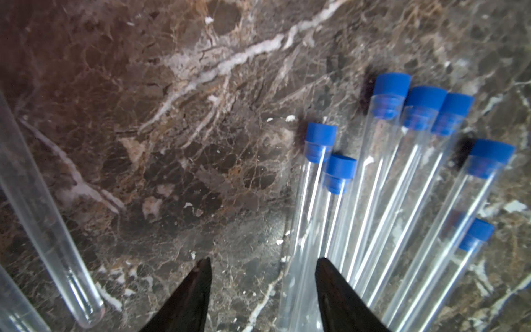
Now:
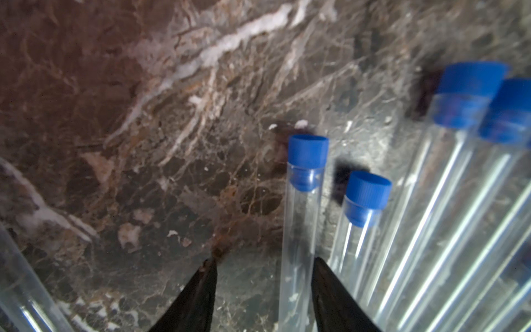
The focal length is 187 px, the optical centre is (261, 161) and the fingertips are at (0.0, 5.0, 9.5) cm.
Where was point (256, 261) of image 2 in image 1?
[255, 228]
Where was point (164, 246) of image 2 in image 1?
[180, 217]
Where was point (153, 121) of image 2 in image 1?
[179, 113]
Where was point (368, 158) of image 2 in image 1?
[339, 144]
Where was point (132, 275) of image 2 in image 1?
[151, 243]
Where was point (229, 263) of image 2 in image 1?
[233, 230]
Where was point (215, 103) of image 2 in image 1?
[227, 101]
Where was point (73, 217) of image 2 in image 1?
[105, 191]
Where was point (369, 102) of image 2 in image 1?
[338, 103]
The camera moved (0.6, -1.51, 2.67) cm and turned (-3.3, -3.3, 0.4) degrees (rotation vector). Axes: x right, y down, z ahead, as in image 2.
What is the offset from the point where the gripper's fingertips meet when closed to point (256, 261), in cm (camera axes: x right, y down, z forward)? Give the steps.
Same point in image 1: (255, 228)
Lens distortion: small
Corrected for the turn = (255, 228) rotated by (3.3, 3.3, -0.4) degrees = (266, 216)
Parallax in y = 216 - 261 = -45 px
Pixels from centre = 216 - 161 = 55 px
Depth = (focal length * move down - pixels from centre * move ahead) / parallax = (187 * (-1.51) - 55 * 2.67) / (-45) = (-282.37 - 146.85) / (-45) = -429.22 / (-45) = 9.5 cm
Right of the camera ≈ -0.2 cm
Down from the camera ≈ 4.8 cm
Offset = (right, down, depth) - fingertips = (-0.2, 4.8, 9.5) - (0.0, 5.0, 9.5) = (-0.2, -0.2, 0.0) cm
If I closed now, would that point be between the fingertips? yes
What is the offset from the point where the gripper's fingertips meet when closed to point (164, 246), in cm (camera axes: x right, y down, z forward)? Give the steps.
Same point in image 1: (180, 217)
Lens distortion: small
Corrected for the turn = (180, 217) rotated by (3.3, 3.3, -0.4) degrees = (194, 205)
Parallax in y = 205 - 246 = -41 px
Pixels from centre = 205 - 161 = 44 px
Depth = (focal length * move down - pixels from centre * move ahead) / parallax = (187 * (-1.51) - 44 * 2.67) / (-41) = (-282.37 - 117.48) / (-41) = -399.85 / (-41) = 9.8 cm
Right of the camera ≈ -5.1 cm
Down from the camera ≈ 4.2 cm
Offset = (right, down, depth) - fingertips = (-5.1, 4.2, 9.8) - (0.0, 5.0, 9.5) = (-5.1, -0.8, 0.3) cm
If I closed now, would that point be between the fingertips? no
